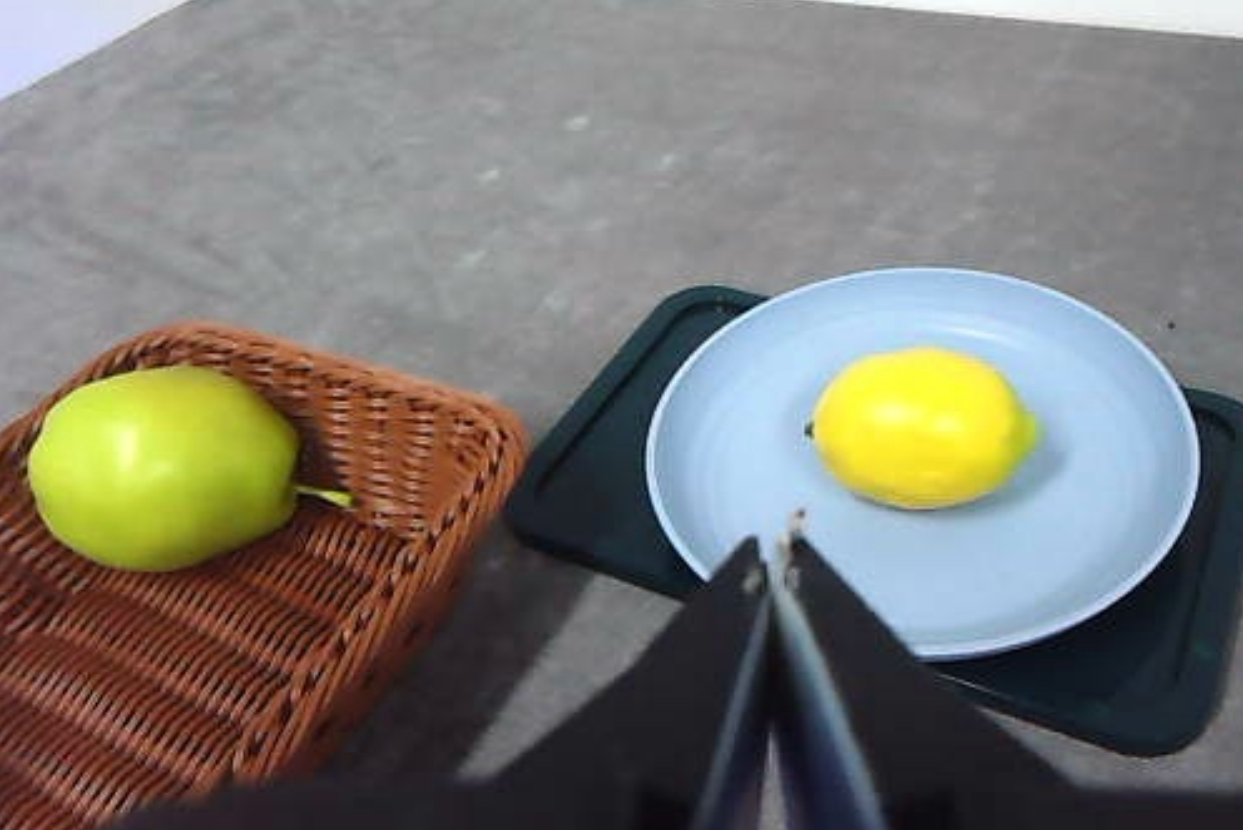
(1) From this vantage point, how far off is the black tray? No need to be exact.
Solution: ~0.36 metres.
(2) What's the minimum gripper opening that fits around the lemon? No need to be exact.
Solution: ~0.07 metres.
